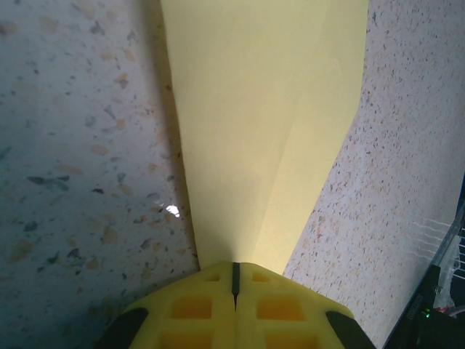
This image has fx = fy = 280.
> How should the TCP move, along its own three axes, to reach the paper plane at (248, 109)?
3 millimetres to the right, then 52 millimetres up, then 17 millimetres forward.
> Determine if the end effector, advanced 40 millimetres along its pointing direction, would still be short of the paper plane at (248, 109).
No.
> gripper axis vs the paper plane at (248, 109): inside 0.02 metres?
No.
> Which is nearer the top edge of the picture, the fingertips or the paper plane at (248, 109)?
The paper plane at (248, 109).
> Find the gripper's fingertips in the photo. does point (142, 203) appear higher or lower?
Higher.
